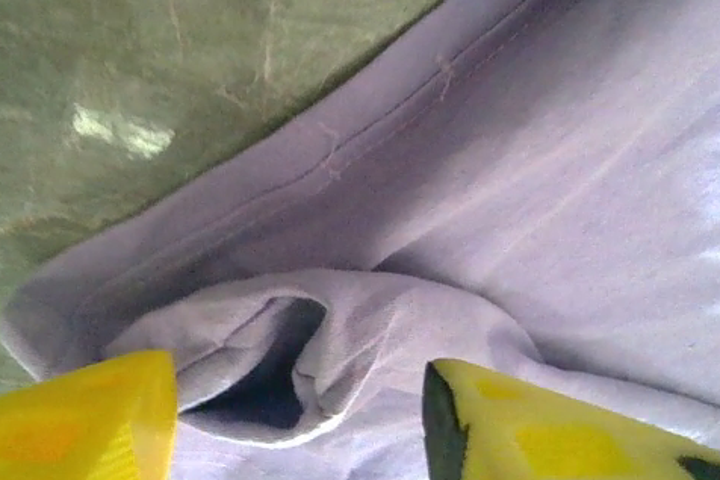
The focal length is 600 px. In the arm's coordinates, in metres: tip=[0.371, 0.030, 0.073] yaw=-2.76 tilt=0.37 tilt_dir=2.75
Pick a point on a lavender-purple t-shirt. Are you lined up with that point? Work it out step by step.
Lavender-purple t-shirt: pixel (601, 185)
Spot straight below the gripper: (230, 165)
Error right in the image: about 0.109 m
Error up in the image: about -0.033 m
Image right, in the arm's axes = (cos(yaw), sin(yaw)) = (cos(-2.76), sin(-2.76)) = (-0.928, -0.372)
Image up, in the arm's axes = (-sin(yaw), cos(yaw)) = (0.372, -0.928)
Move = error right * image right + error up * image up = 0.109 * (-0.928, -0.372) + (-0.033) * (0.372, -0.928) = (-0.113, -0.010) m
Goal = tip + move = (0.371, 0.030) + (-0.113, -0.010) = (0.258, 0.020) m
Distance to move = sqrt((-0.113)^2 + (-0.010)^2) = 0.113 m
Lined up (within 0.02 m)? 0.113 >= 0.02, so no
